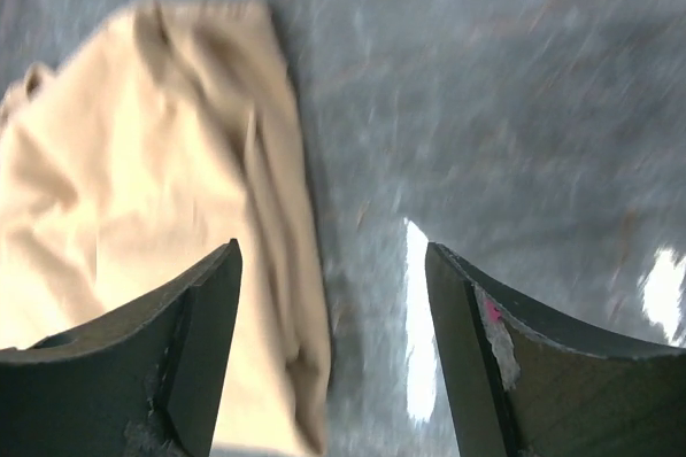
left/right shift for the tan cloth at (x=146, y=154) (inches): 3.5 left
the tan cloth forward offset from the jaw tips along the tool axis (inches): 2.8
